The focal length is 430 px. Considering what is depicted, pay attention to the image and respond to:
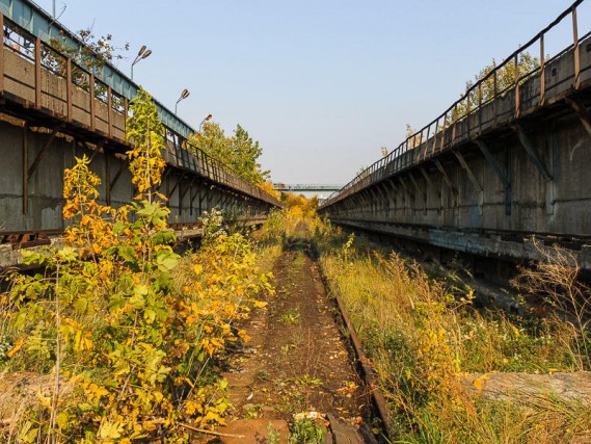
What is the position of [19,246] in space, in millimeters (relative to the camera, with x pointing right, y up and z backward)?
(-3698, -334, -5804)

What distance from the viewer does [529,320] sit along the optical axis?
657 cm

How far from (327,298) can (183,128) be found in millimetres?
53580

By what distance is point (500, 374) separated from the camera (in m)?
4.38

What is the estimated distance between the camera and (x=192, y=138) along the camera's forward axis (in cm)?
4650

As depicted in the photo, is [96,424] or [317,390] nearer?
[96,424]

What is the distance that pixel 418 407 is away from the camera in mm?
4230

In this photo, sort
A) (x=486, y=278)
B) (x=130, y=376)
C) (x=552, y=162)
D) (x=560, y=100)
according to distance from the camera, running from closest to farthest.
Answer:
(x=130, y=376), (x=560, y=100), (x=552, y=162), (x=486, y=278)

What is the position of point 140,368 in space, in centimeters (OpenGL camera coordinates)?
(-110, -104, -307)

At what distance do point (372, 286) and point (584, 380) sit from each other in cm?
677

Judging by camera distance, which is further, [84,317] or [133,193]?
[133,193]

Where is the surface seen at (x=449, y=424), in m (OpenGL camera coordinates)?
(1.28, -1.69, -3.57)

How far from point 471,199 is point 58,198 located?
34.8 ft

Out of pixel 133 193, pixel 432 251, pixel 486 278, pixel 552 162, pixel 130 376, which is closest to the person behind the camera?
pixel 130 376

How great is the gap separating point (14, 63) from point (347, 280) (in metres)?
9.06

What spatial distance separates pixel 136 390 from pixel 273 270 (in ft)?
44.6

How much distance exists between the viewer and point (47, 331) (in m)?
4.80

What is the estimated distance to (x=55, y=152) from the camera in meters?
9.09

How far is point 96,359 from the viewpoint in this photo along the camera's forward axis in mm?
3518

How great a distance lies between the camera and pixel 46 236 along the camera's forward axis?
7.25m

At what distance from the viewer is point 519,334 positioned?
6.10 m

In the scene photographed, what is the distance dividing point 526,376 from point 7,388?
4809 millimetres

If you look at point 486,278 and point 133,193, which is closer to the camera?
point 486,278
